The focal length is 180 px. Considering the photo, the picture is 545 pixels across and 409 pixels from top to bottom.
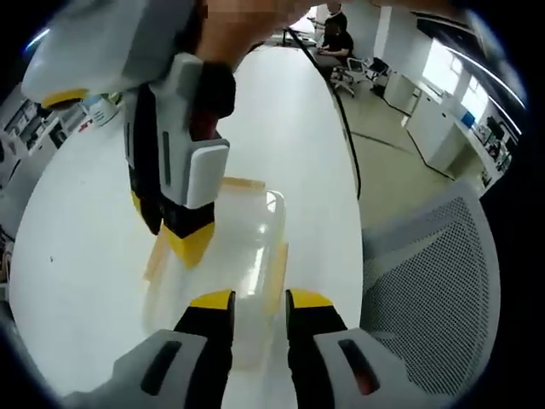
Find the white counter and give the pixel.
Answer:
(85, 256)

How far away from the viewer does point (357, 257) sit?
218 mm

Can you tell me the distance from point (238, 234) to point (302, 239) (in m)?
0.083

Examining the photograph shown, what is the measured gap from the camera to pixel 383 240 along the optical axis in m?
0.209

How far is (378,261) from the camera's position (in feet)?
0.711

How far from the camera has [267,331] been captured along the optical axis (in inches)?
6.60

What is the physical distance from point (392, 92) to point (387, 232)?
326.5 cm

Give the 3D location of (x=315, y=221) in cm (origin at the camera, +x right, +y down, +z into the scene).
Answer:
(6.6, 2.1, 24.5)

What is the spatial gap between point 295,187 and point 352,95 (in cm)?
287.1

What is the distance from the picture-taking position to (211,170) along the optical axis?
0.078 metres

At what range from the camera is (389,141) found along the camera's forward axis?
1.633 metres

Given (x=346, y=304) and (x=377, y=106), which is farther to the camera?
(x=377, y=106)

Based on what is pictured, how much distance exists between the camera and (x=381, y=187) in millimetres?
1264

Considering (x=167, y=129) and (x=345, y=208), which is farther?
(x=345, y=208)

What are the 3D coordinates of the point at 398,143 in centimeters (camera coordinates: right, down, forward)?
(157.8, -75.2, 165.1)

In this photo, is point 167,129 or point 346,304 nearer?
point 167,129

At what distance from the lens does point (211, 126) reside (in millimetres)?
73

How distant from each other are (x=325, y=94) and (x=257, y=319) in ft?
2.014
